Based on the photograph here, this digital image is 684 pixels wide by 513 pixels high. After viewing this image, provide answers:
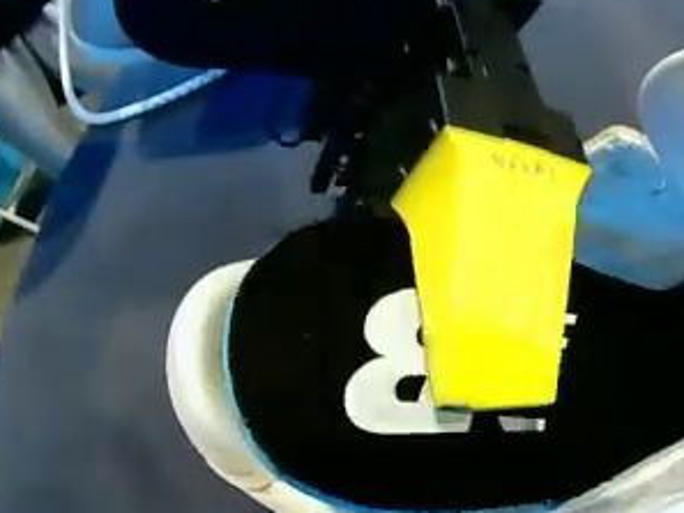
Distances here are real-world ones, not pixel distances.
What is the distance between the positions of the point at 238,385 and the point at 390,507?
0.139 feet

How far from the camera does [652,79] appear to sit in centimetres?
7.8

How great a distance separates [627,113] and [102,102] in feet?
1.49

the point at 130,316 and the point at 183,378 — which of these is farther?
the point at 130,316

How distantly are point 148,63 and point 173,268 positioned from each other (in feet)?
0.95

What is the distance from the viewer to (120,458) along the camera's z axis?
22.0cm

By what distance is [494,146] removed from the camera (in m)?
0.07

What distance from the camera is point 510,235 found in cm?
7.1

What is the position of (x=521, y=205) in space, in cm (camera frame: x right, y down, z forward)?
(2.7, -0.9, 7.0)

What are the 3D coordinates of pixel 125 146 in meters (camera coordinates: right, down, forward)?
(-0.180, -0.099, 0.369)

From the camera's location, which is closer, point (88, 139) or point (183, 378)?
point (183, 378)

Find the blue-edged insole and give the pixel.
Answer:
(316,371)

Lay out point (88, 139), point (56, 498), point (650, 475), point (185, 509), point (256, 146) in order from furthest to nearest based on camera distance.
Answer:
point (88, 139) > point (256, 146) > point (56, 498) > point (185, 509) > point (650, 475)

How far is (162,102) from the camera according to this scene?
15.08 inches

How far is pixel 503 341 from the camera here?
0.07m

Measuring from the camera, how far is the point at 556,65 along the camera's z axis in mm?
296

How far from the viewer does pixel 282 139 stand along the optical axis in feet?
1.01

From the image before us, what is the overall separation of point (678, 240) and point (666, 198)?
0.02 m
